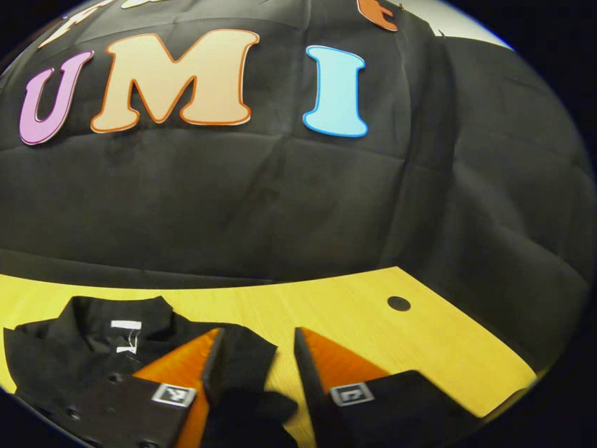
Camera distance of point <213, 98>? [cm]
34 centimeters
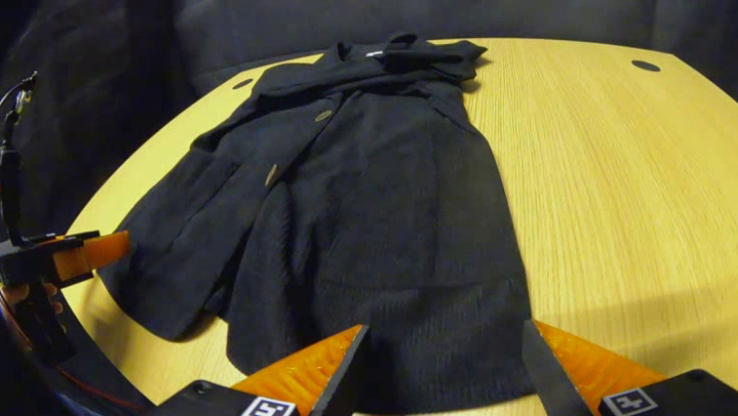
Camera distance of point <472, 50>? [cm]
41 centimeters
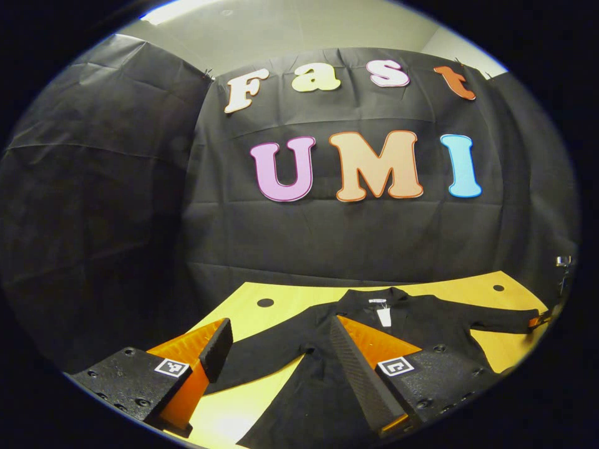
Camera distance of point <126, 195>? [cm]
48 centimeters
